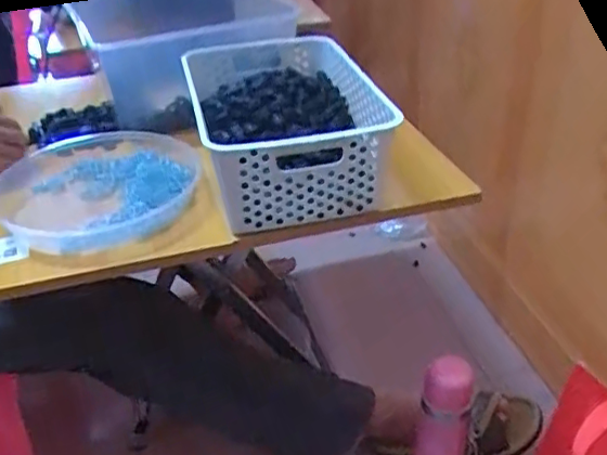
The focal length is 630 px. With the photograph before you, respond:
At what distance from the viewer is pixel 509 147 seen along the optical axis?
1.062 metres

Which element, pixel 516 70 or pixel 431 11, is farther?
pixel 431 11

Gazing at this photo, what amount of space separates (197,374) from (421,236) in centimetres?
72.7

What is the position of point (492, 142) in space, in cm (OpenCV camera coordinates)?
(33.5, -15.1, 112.3)

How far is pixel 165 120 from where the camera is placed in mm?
861

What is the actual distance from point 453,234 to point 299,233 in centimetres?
74.4

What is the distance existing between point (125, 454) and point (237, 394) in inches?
7.48

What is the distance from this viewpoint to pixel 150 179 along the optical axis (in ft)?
2.447

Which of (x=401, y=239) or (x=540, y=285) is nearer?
(x=540, y=285)

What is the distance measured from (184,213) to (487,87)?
62.3 centimetres

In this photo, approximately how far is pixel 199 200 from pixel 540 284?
0.682 metres

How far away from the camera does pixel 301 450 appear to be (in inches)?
38.45

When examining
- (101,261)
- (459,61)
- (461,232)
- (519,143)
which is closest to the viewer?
(101,261)

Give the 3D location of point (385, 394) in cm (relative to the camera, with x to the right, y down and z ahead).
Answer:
(12.1, 24.7, 93.7)

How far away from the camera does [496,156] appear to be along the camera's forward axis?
1.125m

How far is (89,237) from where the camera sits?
2.127 ft

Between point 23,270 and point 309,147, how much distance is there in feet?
1.051

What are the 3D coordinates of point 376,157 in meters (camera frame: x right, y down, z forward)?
(0.074, -0.071, 0.641)

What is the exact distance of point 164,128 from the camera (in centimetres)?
88.3

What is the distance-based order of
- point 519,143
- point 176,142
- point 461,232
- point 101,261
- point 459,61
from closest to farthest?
point 101,261 < point 176,142 < point 519,143 < point 459,61 < point 461,232

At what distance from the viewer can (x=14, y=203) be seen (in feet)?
2.513

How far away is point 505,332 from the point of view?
1.260m

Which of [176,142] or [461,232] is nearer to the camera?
[176,142]
